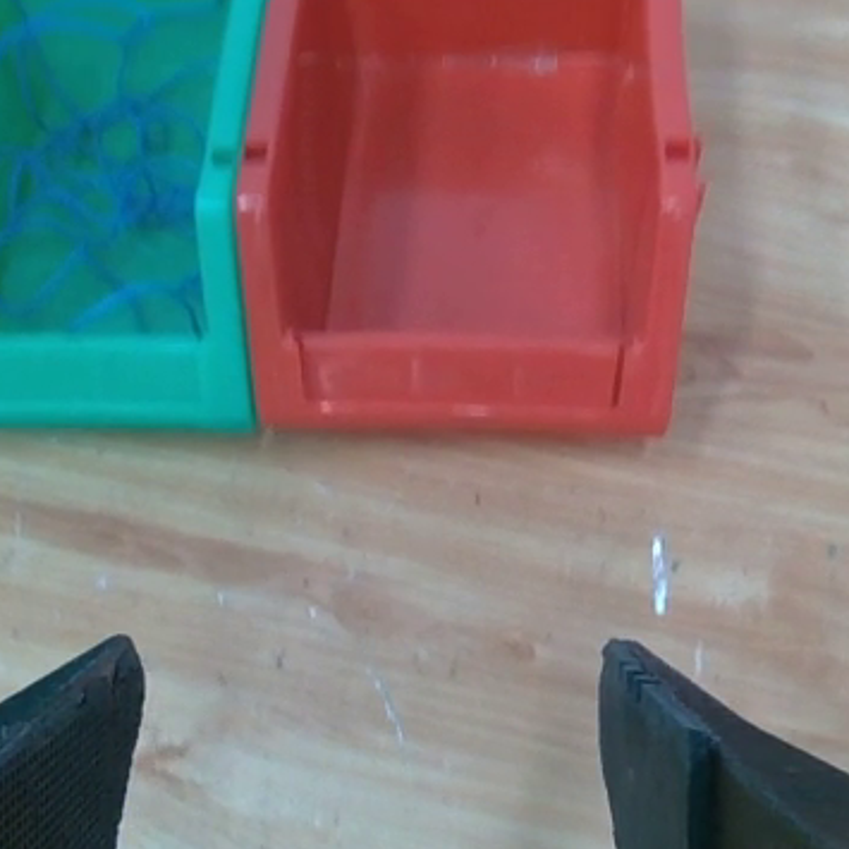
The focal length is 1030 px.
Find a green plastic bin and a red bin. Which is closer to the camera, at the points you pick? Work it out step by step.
Green plastic bin: at (115, 357), depth: about 30.2 cm
Red bin: at (469, 161), depth: about 36.7 cm
Compare the depths: 30.2 < 36.7
Closer: green plastic bin
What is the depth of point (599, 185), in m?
0.358
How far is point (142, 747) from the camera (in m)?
0.303
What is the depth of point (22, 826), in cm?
10.1
